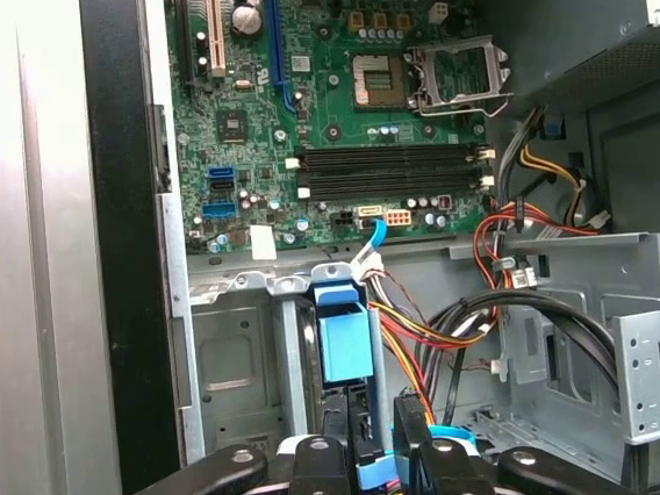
The distance from the camera to pixel column 639, row 250 is 24cm.
The direct distance between pixel column 639, row 250 and pixel column 601, row 113 works out to 20cm.
In camera coordinates, pixel column 567, row 1 has a depth of 28cm.
The photo places pixel column 280, row 422 at a depth of 33cm.
Looking at pixel column 601, row 113 and pixel column 299, row 357, the one further back is pixel column 601, row 113.
The camera sees pixel column 453, row 185 at a depth of 35cm.
The depth of pixel column 49, row 309 is 31cm.
